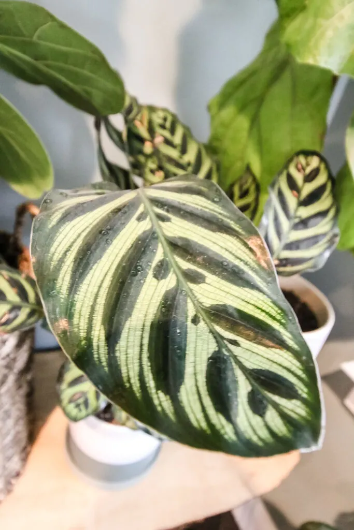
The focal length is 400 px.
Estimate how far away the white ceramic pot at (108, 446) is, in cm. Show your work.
Edge pixels: (66, 432), (156, 458)
Actual span ≈ 12.8 cm
Span in pixels = √((156 - 66)² + (458 - 432)²) = 94 px
Depth = focal length × actual span / span in pixels = 400 × 12.8 / 94 = 54.5 cm
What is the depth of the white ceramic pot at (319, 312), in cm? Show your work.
Edge pixels: (279, 276), (316, 357)
Actual span ≈ 13.0 cm
Span in pixels = √((316 - 279)² + (357 - 276)²) = 89 px
Depth = focal length × actual span / span in pixels = 400 × 13.0 / 89 = 58.4 cm
